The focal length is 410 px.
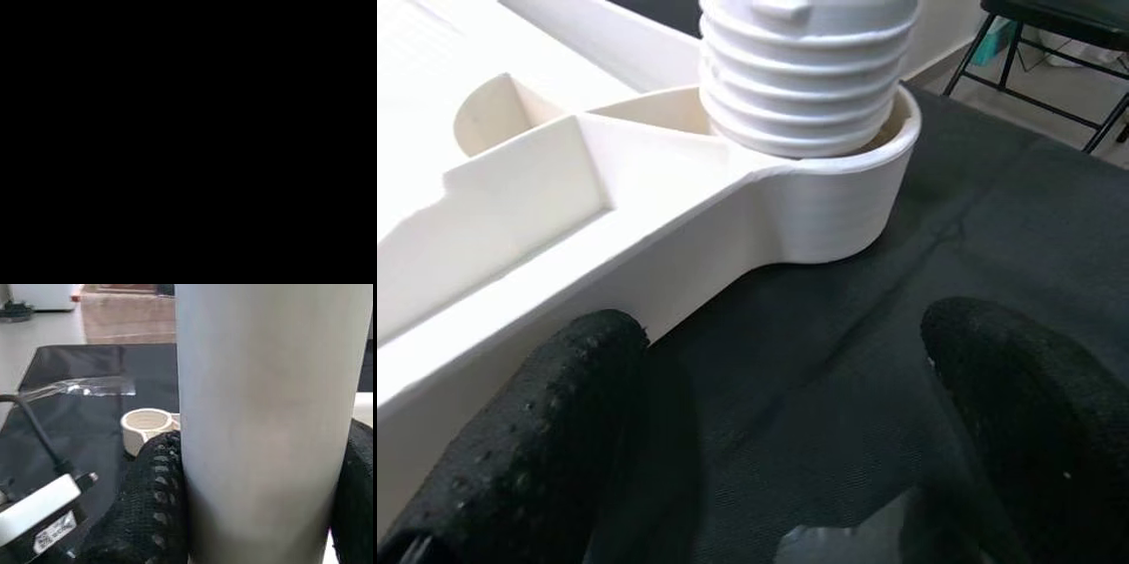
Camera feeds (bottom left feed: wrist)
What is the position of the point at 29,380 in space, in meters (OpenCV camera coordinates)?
(-0.238, -0.066, 0.638)

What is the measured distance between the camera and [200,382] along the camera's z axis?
0.219 ft

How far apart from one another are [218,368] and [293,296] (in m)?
0.015

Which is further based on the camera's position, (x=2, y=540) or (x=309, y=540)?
(x=2, y=540)

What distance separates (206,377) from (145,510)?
0.023 metres

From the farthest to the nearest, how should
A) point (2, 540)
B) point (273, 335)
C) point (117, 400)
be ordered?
point (117, 400) → point (2, 540) → point (273, 335)

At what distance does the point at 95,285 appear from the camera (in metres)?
1.056

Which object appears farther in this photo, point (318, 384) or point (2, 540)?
point (2, 540)

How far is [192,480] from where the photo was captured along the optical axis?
0.247 ft

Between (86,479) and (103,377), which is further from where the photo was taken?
(103,377)

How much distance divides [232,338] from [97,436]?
0.435 m

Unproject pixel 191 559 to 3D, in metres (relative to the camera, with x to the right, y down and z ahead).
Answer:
(0.001, 0.029, 0.086)

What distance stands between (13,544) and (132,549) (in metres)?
0.182

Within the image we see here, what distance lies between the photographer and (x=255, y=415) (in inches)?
2.48

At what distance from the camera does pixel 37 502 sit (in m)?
0.220

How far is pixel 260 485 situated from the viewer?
2.67 inches

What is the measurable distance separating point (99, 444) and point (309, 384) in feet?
1.381

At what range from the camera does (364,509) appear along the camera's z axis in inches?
2.51

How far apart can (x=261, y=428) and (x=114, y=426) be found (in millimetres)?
450

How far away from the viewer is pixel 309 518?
72mm

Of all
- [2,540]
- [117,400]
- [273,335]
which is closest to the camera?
[273,335]

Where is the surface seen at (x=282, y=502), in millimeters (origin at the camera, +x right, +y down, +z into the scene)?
(17, 14, 69)

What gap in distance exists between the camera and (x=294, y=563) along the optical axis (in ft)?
0.251
